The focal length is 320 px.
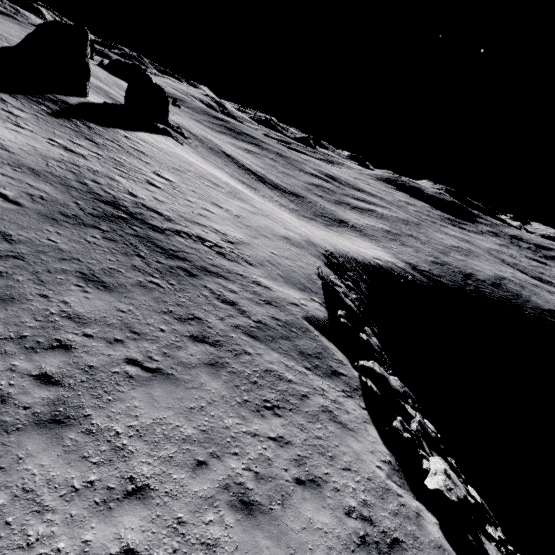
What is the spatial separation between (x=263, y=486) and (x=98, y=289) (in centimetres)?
769

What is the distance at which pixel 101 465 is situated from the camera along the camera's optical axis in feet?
20.0

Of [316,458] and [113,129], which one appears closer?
[316,458]

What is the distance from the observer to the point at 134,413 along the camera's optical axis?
7.29 meters

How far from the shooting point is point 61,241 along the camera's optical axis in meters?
11.5

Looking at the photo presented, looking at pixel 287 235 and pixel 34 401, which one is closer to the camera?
pixel 34 401

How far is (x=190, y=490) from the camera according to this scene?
6389mm

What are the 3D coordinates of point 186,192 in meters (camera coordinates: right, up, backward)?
(-6.65, 6.19, -23.27)

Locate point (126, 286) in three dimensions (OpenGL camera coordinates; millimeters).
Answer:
(-5279, -312, -11083)

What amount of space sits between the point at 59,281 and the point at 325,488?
9.62m

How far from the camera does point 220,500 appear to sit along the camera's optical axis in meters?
6.47

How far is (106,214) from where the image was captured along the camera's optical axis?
14.7 meters

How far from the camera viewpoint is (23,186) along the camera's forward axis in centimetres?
1348

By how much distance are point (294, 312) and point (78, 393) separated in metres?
9.33

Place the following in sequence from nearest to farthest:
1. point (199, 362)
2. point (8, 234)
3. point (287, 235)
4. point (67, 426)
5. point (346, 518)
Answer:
point (67, 426) < point (346, 518) < point (199, 362) < point (8, 234) < point (287, 235)

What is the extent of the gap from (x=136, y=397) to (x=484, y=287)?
83.6 meters

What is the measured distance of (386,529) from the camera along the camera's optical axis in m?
7.49

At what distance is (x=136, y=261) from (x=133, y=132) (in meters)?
26.9

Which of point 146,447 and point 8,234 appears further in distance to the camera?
point 8,234

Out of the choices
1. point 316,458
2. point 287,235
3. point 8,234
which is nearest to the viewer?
point 316,458

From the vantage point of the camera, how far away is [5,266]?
30.7 feet

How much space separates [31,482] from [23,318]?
14.3 ft

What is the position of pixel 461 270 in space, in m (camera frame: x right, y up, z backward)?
(44.98, 1.72, -79.09)
